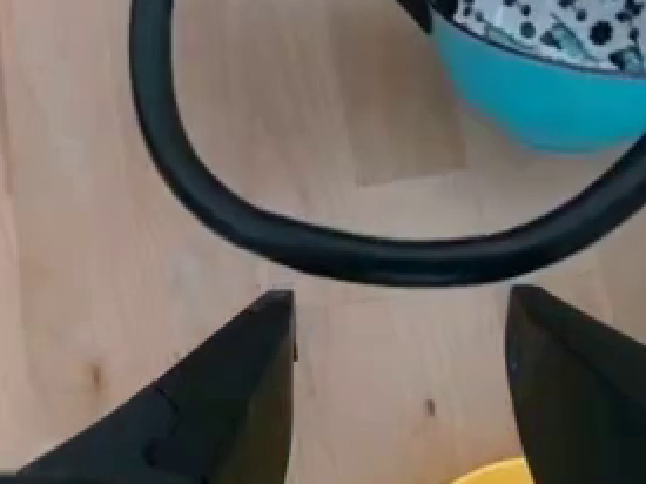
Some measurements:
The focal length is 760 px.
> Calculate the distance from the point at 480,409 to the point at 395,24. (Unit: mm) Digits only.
166
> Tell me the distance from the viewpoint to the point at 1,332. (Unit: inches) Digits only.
11.8
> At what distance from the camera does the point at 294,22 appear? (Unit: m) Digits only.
0.326
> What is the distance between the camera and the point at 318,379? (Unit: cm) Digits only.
30.2
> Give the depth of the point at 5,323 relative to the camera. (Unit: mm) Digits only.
300
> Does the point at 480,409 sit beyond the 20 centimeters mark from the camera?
Yes.
